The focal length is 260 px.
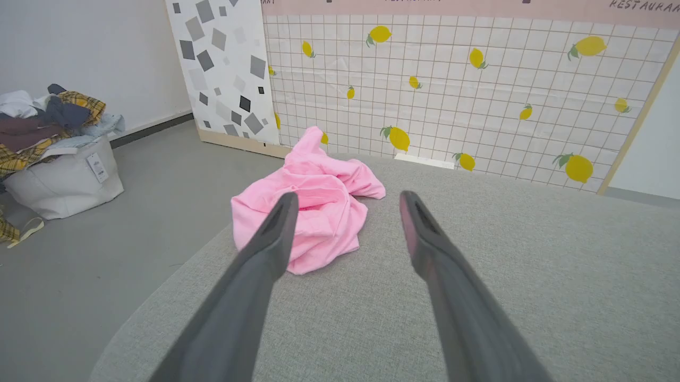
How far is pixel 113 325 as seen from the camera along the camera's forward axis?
0.597 meters

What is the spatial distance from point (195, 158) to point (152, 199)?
0.352 m

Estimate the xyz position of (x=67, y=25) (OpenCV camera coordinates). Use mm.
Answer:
(-1200, -695, 1083)

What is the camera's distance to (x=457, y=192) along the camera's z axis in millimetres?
398

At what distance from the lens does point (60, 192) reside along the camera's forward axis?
88.7 centimetres

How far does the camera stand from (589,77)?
0.681 metres

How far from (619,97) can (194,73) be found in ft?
5.184

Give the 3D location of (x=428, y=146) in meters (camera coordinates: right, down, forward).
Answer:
(0.340, -0.130, 0.963)

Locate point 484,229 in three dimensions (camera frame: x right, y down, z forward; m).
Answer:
(0.186, 0.061, 0.324)

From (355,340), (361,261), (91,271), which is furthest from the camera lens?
(91,271)

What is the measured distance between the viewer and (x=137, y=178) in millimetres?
1172

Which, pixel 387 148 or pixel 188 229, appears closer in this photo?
pixel 188 229

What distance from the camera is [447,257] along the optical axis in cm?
7.9

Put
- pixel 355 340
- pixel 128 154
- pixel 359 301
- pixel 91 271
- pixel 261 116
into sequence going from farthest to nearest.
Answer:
1. pixel 128 154
2. pixel 261 116
3. pixel 91 271
4. pixel 359 301
5. pixel 355 340

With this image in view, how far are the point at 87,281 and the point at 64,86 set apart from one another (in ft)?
3.317

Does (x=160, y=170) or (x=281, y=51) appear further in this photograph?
(x=160, y=170)

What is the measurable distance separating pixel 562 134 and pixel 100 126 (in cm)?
159.6

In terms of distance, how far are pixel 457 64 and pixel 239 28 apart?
2.712ft

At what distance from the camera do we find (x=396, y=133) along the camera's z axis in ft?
3.245

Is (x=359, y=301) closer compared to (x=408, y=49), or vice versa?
(x=359, y=301)

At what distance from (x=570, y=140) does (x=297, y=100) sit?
3.165ft

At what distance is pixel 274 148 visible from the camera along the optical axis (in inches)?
49.98

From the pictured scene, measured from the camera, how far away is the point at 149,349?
229 mm
